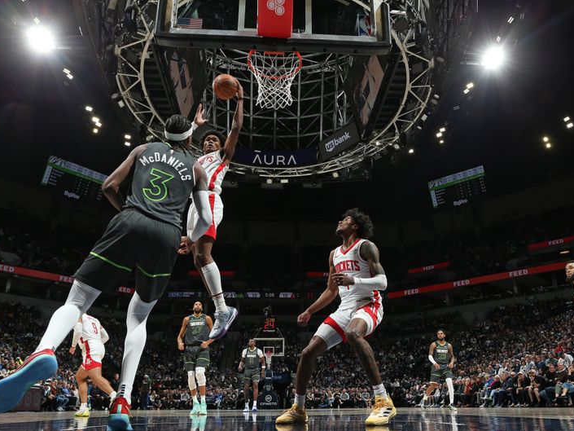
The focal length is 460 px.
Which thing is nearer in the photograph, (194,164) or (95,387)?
(194,164)

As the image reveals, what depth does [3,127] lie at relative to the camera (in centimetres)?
2623

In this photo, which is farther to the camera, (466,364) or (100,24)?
(466,364)

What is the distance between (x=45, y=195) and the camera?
31403 millimetres

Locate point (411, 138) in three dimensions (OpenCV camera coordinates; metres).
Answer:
(4.61, -2.86, 17.17)

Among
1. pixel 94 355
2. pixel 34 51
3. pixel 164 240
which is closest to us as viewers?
pixel 164 240

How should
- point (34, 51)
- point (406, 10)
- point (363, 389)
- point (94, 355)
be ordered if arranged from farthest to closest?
point (363, 389), point (34, 51), point (406, 10), point (94, 355)

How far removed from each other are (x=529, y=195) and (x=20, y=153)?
33299mm

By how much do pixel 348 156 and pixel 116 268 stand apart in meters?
16.5

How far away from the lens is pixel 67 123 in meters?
26.0

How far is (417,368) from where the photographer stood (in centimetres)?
2649

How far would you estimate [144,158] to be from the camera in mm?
3365

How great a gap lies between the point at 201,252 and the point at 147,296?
2.00m

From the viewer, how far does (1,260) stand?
2638 centimetres

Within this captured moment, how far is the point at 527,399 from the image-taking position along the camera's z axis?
13669mm

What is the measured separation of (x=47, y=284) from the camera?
97.6ft

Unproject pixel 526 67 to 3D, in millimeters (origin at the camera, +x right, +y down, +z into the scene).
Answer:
(10771, -6669, 20971)

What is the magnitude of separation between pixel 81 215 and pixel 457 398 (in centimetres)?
2720

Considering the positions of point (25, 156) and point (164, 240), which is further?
point (25, 156)

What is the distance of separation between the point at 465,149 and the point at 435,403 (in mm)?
17014

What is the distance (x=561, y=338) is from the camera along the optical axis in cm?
1785

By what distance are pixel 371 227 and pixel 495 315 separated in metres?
26.6

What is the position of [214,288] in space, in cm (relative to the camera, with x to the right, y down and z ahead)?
(-84, 84, 531)
